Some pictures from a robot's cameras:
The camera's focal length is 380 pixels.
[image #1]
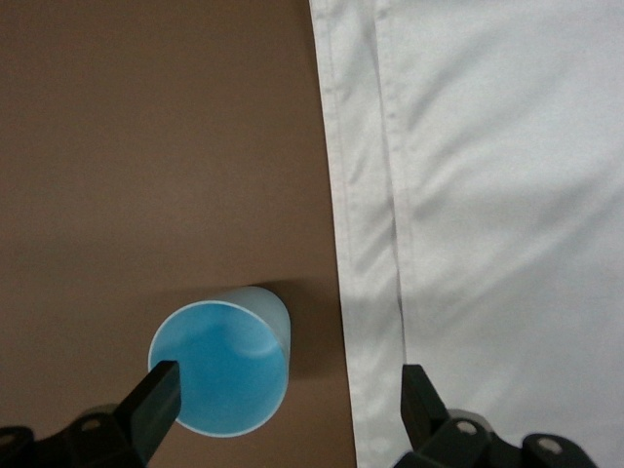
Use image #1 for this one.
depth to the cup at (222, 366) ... 26 cm.
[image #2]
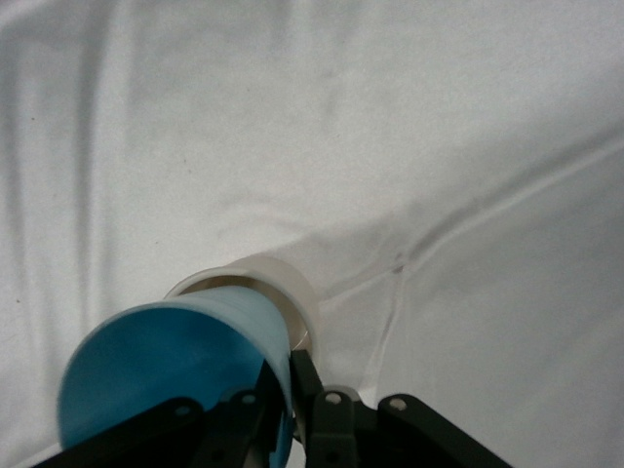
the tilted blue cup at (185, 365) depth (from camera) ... 20 cm.
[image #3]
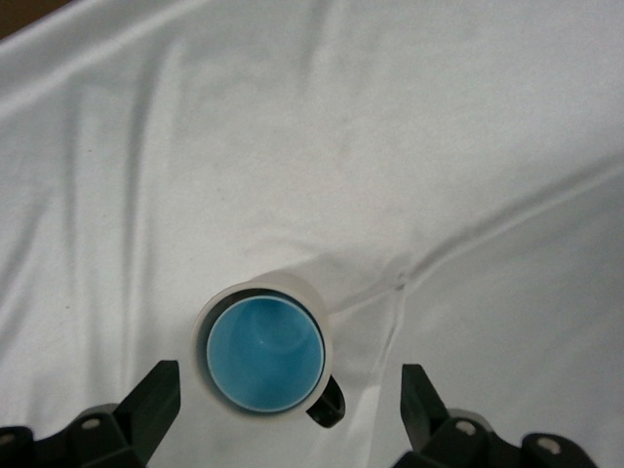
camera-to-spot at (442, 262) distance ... 32 cm.
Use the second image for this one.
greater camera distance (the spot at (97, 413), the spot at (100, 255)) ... The spot at (100, 255).
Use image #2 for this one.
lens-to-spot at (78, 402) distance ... 15 cm.
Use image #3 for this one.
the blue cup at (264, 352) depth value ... 31 cm.
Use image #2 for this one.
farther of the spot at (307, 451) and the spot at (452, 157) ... The spot at (452, 157).
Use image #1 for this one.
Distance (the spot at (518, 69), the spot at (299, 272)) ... 20 cm.
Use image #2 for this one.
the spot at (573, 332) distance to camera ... 28 cm.
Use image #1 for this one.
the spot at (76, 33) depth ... 27 cm.
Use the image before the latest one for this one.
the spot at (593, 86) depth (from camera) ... 26 cm.
